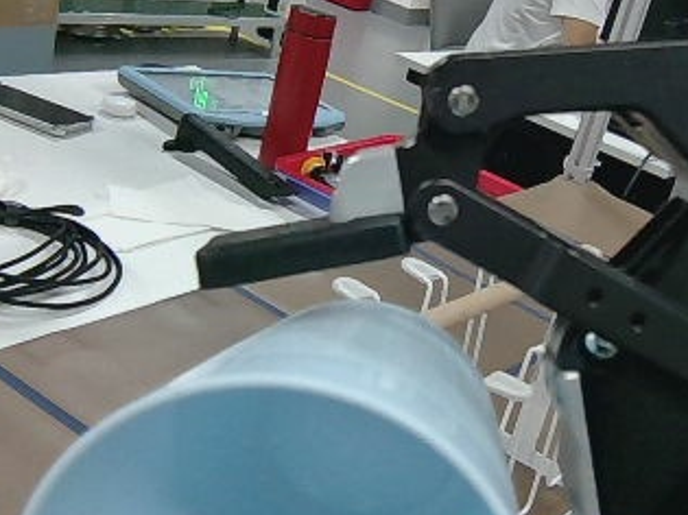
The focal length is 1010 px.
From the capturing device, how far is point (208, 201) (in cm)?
124.6

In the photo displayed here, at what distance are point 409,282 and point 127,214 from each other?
35.8cm

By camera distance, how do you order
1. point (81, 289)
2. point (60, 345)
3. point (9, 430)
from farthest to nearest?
point (81, 289)
point (60, 345)
point (9, 430)

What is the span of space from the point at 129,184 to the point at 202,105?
0.873 ft

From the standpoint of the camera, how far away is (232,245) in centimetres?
17.5

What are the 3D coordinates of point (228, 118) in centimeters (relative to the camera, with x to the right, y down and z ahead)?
(-16.1, -19.5, 144.3)

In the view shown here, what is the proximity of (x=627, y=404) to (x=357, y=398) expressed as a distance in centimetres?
6.1

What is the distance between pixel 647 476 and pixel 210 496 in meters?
0.083

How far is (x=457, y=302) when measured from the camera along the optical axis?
0.550 metres

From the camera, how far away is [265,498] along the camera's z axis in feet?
0.695

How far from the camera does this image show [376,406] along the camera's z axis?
0.146 meters

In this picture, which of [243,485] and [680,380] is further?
[243,485]

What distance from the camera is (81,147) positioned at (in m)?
1.309

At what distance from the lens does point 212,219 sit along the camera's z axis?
1.200 metres

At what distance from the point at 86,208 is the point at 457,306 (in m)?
0.700

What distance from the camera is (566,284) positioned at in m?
0.172

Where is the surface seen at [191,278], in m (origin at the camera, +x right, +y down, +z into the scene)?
(-0.155, 0.021, 1.061)

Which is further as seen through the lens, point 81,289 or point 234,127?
point 234,127

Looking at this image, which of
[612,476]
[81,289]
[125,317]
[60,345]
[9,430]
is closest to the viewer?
[612,476]

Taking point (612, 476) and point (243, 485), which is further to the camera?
point (243, 485)

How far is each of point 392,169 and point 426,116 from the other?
1.1 centimetres

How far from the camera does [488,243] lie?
0.173 meters

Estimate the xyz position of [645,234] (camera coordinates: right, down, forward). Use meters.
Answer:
(0.057, -0.004, 0.188)
